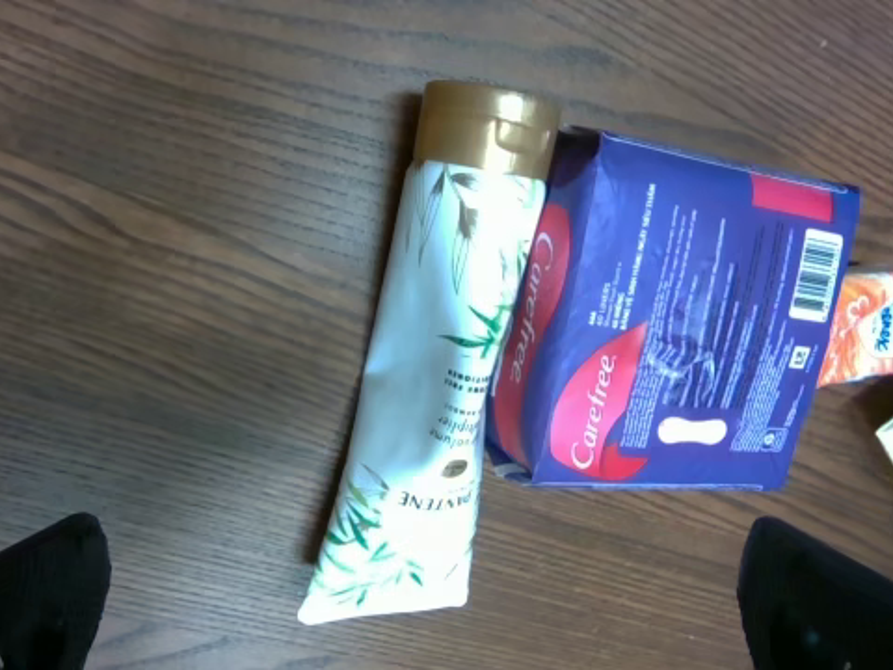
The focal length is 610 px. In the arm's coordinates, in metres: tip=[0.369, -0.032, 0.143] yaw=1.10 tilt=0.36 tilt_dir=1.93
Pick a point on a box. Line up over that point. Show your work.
Box: at (650, 397)
Where the gripper would land: (319, 350)
Offset right in the picture ≈ 0.109 m
Offset up in the picture ≈ -0.009 m
Picture right, in the arm's axes = (cos(yaw), sin(yaw)) = (cos(1.10), sin(1.10)) = (0.454, 0.891)
Picture up, in the arm's axes = (-sin(yaw), cos(yaw)) = (-0.891, 0.454)
Move = offset right × picture right + offset up × picture up = 0.109 × (0.454, 0.891) + (-0.009) × (-0.891, 0.454) = (0.058, 0.093) m
Goal = tip + move = (0.369, -0.032) + (0.058, 0.093) = (0.427, 0.061) m
Length of the move = √(0.058² + 0.093²) = 0.110 m
Lined up before moving (within 0.02 m)? 0.110 ≥ 0.02, so no
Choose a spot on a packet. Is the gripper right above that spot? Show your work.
Packet: at (879, 291)
Where the gripper would land: (319, 350)
Offset right in the picture ≈ 0.240 m
Offset up in the picture ≈ 0.023 m
Picture right, in the arm's axes = (cos(yaw), sin(yaw)) = (cos(1.10), sin(1.10)) = (0.454, 0.891)
Picture up, in the arm's axes = (-sin(yaw), cos(yaw)) = (-0.891, 0.454)
Move = offset right × picture right + offset up × picture up = 0.240 × (0.454, 0.891) + 0.023 × (-0.891, 0.454) = (0.088, 0.224) m
Goal = tip + move = (0.369, -0.032) + (0.088, 0.224) = (0.457, 0.192) m
Length of the move = √(0.088² + 0.224²) = 0.241 m
Lined up (within 0.02 m)? 0.241 ≥ 0.02, so no
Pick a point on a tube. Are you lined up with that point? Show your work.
Tube: at (395, 557)
Where the gripper would land: (319, 350)
Offset right in the picture ≈ 0.025 m
Offset up in the picture ≈ -0.076 m
Picture right, in the arm's axes = (cos(yaw), sin(yaw)) = (cos(1.10), sin(1.10)) = (0.454, 0.891)
Picture up, in the arm's axes = (-sin(yaw), cos(yaw)) = (-0.891, 0.454)
Move = offset right × picture right + offset up × picture up = 0.025 × (0.454, 0.891) + (-0.076) × (-0.891, 0.454) = (0.079, -0.012) m
Goal = tip + move = (0.369, -0.032) + (0.079, -0.012) = (0.448, -0.044) m
Length of the move = √(0.079² + (-0.012)²) = 0.080 m
Lined up (within 0.02 m)? 0.080 ≥ 0.02, so no
